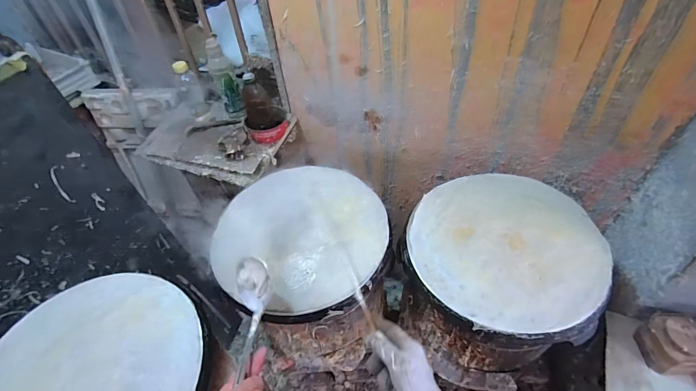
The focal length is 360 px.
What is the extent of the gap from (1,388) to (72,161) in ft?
1.649

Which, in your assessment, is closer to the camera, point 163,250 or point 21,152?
point 21,152

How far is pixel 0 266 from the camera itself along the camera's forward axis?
76.9 centimetres

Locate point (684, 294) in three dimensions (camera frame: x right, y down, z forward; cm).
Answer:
(66.3, 19.5, 70.8)

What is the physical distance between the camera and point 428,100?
0.948m

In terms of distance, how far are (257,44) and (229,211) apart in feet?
3.594

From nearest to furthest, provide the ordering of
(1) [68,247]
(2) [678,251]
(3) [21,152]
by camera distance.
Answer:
(2) [678,251] < (3) [21,152] < (1) [68,247]

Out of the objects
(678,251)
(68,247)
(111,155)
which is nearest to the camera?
(678,251)

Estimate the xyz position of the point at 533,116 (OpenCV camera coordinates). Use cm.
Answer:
(44.7, -18.9, 86.7)

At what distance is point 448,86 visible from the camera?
896mm

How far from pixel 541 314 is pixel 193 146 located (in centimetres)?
103.6

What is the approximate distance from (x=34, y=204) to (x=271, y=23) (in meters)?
0.719

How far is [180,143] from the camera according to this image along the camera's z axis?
112.4 centimetres

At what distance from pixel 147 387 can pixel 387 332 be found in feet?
1.367

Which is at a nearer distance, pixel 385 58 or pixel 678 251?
pixel 678 251

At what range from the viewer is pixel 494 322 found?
640mm

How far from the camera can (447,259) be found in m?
0.730

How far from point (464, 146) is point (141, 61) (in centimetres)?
127.8

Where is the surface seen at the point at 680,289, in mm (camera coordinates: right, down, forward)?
(649, 184, 702)

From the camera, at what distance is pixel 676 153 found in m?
0.765

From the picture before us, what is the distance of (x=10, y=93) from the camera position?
743 millimetres

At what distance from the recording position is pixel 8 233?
30.51 inches

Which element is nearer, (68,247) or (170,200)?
(68,247)
